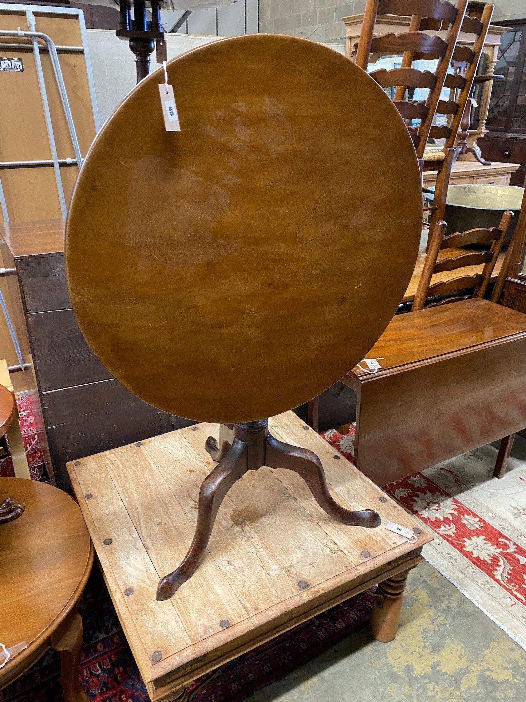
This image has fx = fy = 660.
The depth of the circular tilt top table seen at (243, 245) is 1.22 meters.
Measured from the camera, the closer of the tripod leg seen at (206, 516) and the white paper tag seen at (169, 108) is the white paper tag.
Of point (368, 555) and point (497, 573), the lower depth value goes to point (368, 555).
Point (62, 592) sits 1.43 meters from the camera.
